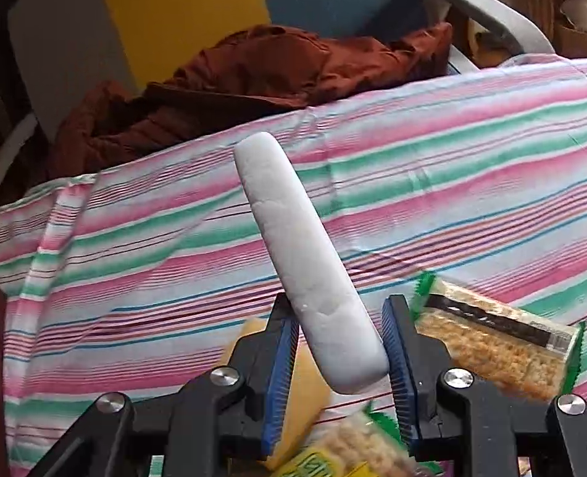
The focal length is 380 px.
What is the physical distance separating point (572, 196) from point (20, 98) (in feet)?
4.440

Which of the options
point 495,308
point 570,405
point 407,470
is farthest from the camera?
point 495,308

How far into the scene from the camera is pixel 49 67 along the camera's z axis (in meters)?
0.826

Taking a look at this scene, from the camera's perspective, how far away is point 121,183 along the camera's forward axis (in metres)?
0.414

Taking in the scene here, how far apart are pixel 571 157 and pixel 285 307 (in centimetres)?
29.4

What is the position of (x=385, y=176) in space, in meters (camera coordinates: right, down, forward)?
(0.076, -0.051, 0.308)

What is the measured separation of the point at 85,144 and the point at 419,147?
52.9 cm

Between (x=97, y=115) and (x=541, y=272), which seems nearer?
(x=541, y=272)

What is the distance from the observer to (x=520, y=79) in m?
0.343

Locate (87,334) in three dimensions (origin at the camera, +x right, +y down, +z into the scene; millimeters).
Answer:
(-174, 83, 280)

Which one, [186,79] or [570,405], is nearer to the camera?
[570,405]

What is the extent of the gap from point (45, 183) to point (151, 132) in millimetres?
236

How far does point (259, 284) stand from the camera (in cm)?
27.6

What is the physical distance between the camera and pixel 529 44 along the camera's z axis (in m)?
0.429

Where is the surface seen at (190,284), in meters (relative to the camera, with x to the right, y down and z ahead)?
(-0.082, 0.037, 0.293)

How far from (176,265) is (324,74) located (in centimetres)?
33.0

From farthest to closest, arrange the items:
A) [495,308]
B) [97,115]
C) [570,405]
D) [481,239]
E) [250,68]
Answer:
[97,115] > [250,68] > [481,239] > [495,308] > [570,405]

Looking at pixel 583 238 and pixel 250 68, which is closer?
pixel 583 238

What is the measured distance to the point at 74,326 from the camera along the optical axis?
296 mm

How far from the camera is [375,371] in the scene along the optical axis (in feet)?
0.334

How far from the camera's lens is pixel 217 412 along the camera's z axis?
2.80 inches

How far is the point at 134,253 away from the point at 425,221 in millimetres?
255

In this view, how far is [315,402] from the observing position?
7.42 inches
